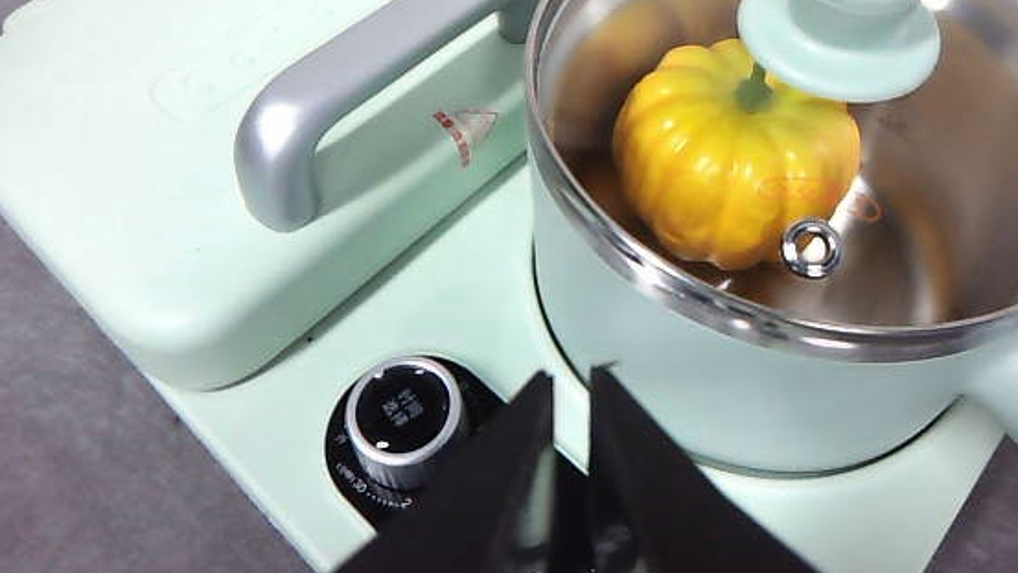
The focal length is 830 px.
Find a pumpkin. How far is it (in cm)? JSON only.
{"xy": [720, 174], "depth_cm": 25.5}
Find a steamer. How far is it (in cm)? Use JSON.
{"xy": [702, 385], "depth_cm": 21.3}
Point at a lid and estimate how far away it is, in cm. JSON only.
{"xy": [996, 183], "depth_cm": 25.1}
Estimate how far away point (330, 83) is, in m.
0.24
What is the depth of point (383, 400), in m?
0.24
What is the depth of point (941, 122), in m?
0.27
